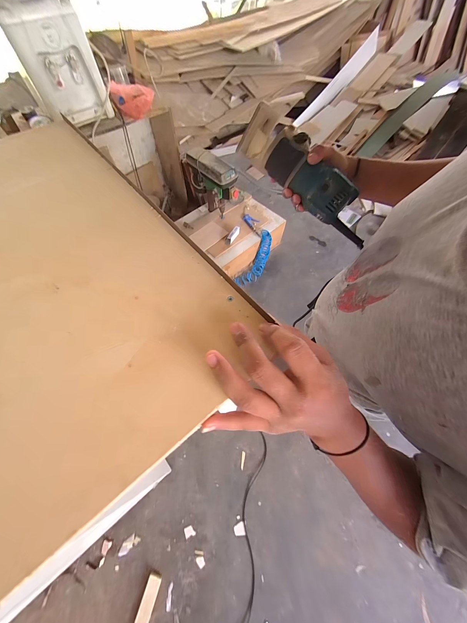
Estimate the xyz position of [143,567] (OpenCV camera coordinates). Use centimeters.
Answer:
(-39.3, 111.1, 97.0)

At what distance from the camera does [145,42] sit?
1.465 meters

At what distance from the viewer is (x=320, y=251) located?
1.886 m

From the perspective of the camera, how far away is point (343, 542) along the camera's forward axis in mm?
1043

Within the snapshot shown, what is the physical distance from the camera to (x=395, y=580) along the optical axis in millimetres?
995

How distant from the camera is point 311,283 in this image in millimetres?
1773

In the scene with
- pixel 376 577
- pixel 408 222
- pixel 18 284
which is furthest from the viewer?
pixel 376 577

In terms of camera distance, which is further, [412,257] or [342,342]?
[342,342]

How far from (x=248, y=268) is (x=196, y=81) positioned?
1578 mm

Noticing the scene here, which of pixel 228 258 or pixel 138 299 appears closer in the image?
pixel 138 299

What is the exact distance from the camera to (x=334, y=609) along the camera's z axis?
94.8 centimetres

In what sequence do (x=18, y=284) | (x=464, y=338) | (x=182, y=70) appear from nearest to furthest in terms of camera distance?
(x=464, y=338), (x=18, y=284), (x=182, y=70)

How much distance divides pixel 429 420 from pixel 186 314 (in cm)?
24.0

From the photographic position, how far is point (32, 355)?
0.187m

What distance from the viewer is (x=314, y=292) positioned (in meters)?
1.737

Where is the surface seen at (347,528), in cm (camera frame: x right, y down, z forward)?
(52.8, 100.4, 105.7)

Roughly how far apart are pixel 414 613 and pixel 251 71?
3.479 metres

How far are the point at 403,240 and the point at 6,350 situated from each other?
16.15 inches

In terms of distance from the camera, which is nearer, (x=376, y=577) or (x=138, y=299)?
(x=138, y=299)

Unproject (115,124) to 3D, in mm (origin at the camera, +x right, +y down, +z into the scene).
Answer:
(-668, -1055, 1223)

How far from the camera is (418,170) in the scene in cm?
39.0

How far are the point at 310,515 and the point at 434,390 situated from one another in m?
1.275

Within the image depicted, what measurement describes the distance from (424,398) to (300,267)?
171.9cm
